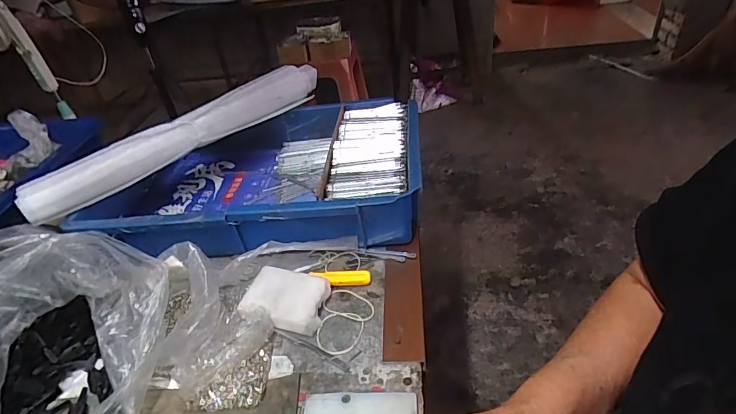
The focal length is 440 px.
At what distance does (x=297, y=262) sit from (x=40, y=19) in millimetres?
1907

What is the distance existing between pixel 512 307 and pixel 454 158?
744 mm

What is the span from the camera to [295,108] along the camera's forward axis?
0.685 metres

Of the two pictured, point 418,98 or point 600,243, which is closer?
point 600,243

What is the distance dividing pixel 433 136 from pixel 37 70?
1.534m

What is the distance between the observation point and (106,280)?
1.336ft

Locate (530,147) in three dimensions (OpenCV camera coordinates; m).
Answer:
(0.629, -0.231, 1.705)

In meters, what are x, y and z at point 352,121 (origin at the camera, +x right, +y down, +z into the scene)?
(-0.023, -0.125, 0.645)

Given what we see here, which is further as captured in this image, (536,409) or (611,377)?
(611,377)

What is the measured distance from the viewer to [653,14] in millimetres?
2106

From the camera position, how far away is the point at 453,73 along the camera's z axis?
6.952 ft

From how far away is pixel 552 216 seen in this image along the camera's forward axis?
1.413 meters

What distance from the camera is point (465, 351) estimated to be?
1.101m

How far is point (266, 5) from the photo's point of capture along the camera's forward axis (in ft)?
5.666

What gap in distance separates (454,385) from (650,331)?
30.78 inches

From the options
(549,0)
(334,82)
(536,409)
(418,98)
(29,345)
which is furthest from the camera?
(549,0)

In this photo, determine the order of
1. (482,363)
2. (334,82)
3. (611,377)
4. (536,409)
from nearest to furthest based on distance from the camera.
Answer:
(536,409), (611,377), (482,363), (334,82)

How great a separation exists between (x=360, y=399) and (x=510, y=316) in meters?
0.891

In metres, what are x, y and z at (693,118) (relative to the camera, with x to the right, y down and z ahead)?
(1.183, -0.320, 1.601)

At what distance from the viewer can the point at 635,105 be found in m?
1.756

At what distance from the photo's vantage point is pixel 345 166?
21.95 inches

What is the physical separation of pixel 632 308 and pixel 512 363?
792mm

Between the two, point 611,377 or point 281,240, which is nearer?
point 611,377
